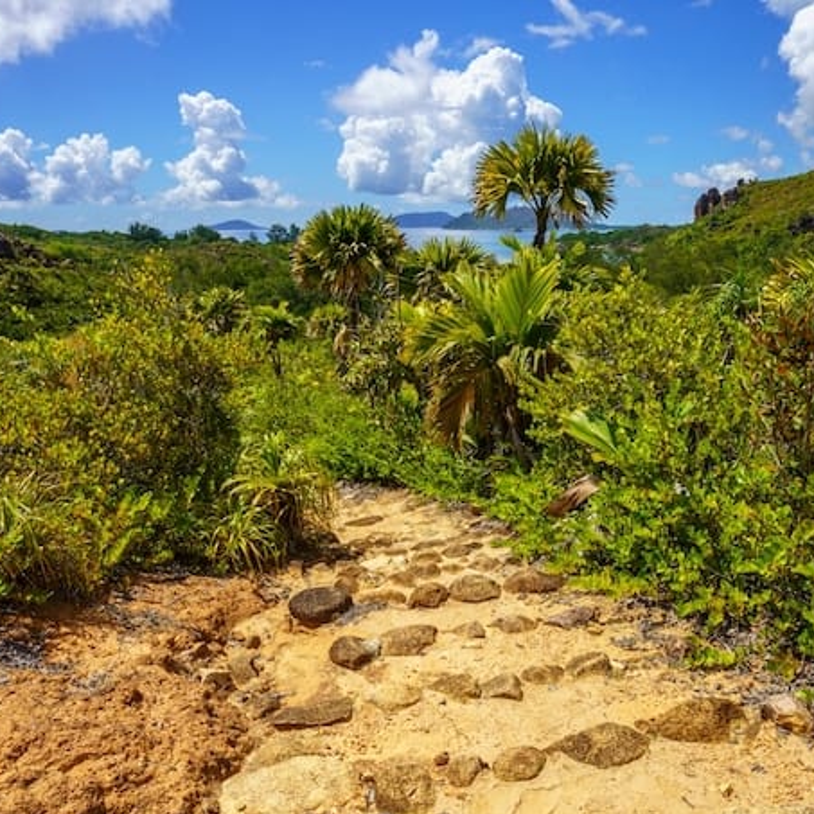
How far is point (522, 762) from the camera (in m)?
3.63
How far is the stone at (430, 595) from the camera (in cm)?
604.7
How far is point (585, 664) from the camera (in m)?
4.53
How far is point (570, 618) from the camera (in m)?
5.31
